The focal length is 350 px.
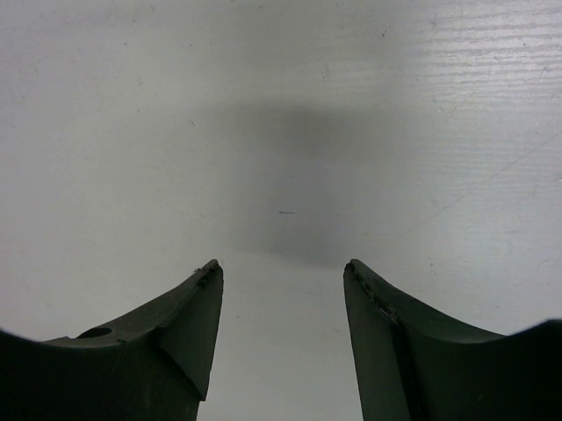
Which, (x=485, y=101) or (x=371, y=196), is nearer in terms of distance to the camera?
(x=485, y=101)

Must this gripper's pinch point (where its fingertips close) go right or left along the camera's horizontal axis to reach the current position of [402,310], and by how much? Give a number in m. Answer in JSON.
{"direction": "right", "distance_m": 0.032}

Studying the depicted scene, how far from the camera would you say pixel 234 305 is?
10.50 inches

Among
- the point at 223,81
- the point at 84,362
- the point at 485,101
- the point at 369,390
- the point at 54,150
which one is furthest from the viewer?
the point at 54,150

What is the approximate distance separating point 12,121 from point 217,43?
17.7 cm

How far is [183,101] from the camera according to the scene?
0.21m

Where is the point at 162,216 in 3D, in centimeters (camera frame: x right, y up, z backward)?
(-8.9, -0.2, -25.0)

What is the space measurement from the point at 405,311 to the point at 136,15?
0.686 ft

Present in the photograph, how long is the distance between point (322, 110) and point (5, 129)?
0.24 metres

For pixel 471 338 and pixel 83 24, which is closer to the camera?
pixel 471 338

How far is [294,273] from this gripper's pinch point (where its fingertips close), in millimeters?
92

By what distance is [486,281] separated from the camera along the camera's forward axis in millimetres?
203

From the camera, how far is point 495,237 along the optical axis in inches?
7.54

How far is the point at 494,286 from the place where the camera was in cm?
20.3

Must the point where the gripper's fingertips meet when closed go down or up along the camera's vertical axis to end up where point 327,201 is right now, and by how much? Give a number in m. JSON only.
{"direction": "up", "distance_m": 0.030}

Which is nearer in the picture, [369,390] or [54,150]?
[369,390]

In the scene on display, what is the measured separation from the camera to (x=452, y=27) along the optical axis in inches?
6.19

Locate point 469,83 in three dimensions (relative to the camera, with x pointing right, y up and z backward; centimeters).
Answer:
(8.9, 6.2, -16.5)

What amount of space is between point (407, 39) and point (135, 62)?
155 mm

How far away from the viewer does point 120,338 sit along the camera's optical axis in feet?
0.22

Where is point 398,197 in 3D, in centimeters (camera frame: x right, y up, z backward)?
(6.5, 0.9, -19.7)

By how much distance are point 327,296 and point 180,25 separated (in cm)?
19.0

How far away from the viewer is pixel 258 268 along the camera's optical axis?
0.25m

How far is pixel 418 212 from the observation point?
198mm

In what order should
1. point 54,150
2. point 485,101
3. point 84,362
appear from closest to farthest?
point 84,362 → point 485,101 → point 54,150

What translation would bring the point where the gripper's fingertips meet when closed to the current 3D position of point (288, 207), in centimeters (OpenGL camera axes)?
(0.4, 2.7, -7.0)

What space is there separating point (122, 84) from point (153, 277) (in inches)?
5.82
